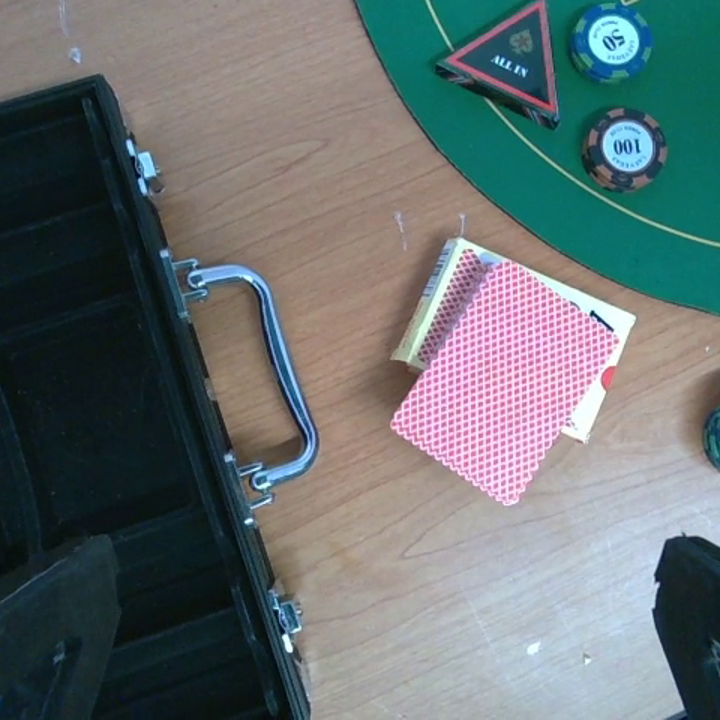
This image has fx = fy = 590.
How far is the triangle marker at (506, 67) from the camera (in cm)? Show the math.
Actual size ≈ 5.6 cm
Endpoints: (440, 76), (552, 62)
Size in the image = sqrt((552 - 440)^2 + (76 - 62)^2) = 113 px
Distance from the camera = focal length * actual size / size in the image = 590 * 5.6 / 113 = 29.2 cm
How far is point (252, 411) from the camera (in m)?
0.28
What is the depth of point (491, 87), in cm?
29.0
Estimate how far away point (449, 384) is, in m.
0.26
